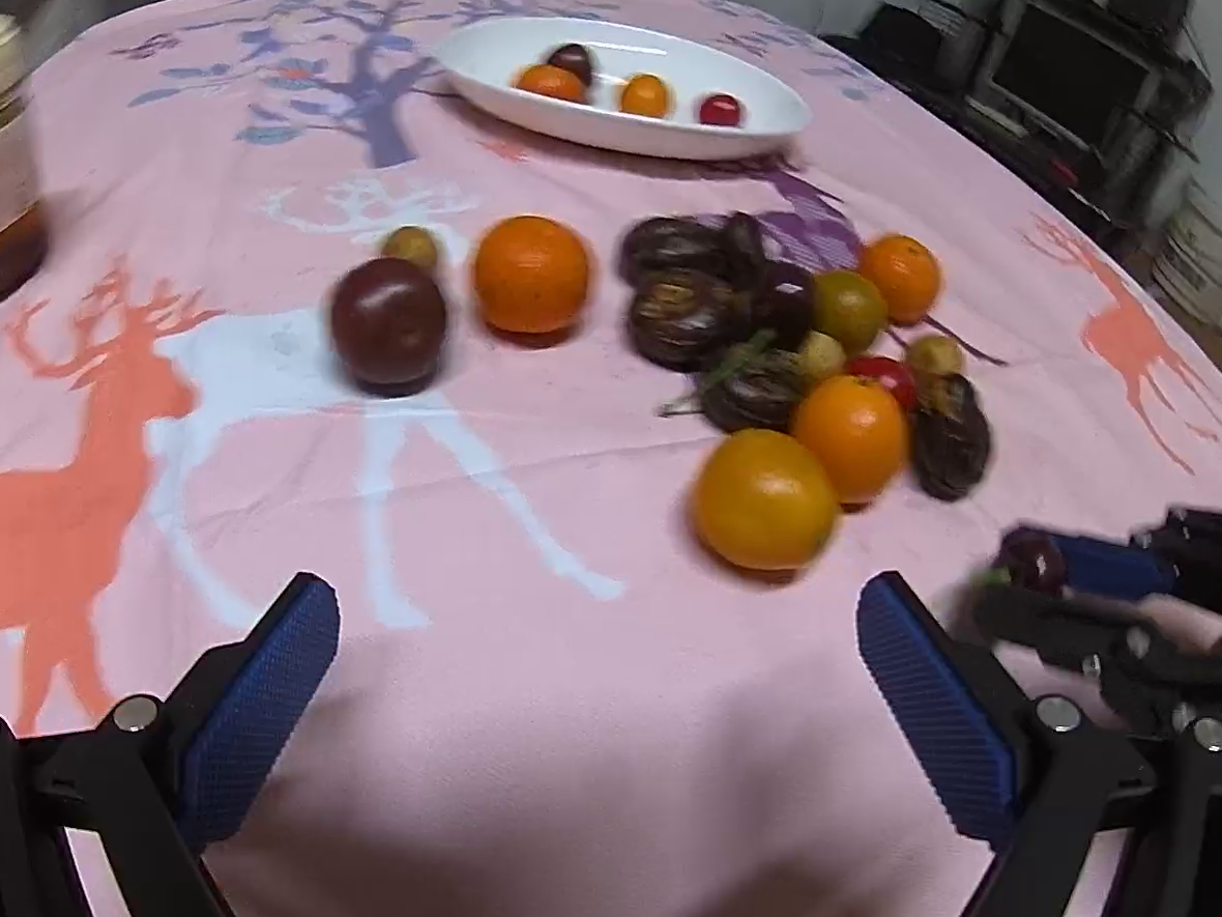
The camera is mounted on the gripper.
- For grasp planning: is the width of the orange near (530, 271) more than 2.1 centimeters? Answer yes or no.
- Yes
- To end up at the yellow-orange fruit near (763, 499), should the dark plum be nudged left or right?
- Right
- As the camera sees it, how much left or right, up or down, and forward or back does the orange near (530, 271) need to travel to get to the yellow-orange fruit near (763, 499)?
- Right by 6.4 centimeters, down by 6.7 centimeters, back by 5.0 centimeters
- Relative to where the dark plum is in the frame, is the yellow-orange fruit near (763, 499) up or down?
- Down
